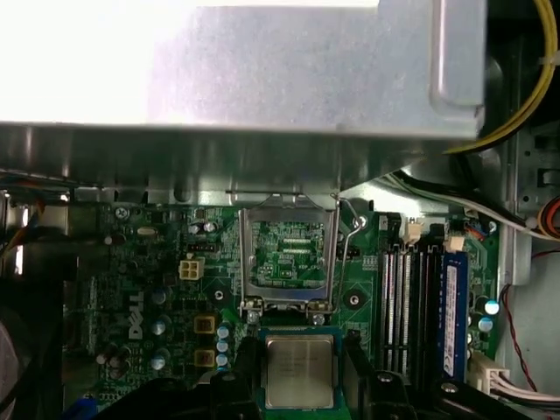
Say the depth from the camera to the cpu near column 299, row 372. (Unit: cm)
approx. 15.1 cm
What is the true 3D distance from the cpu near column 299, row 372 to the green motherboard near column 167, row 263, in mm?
approx. 93 mm
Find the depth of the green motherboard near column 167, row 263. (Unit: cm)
approx. 19.3 cm
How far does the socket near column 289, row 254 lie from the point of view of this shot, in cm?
approx. 19.3 cm
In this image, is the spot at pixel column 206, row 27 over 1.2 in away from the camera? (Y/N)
Y
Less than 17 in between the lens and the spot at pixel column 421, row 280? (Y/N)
Y
